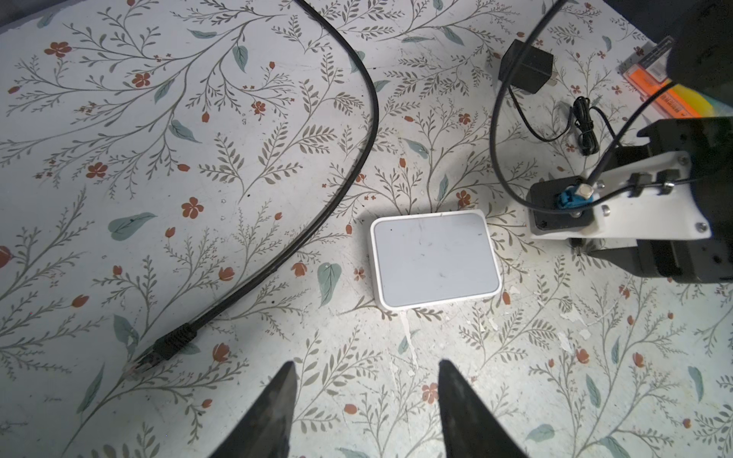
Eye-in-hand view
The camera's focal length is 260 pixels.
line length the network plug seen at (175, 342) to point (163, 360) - 1.8cm
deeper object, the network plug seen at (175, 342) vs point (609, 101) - point (609, 101)
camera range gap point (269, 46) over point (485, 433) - 20.8cm
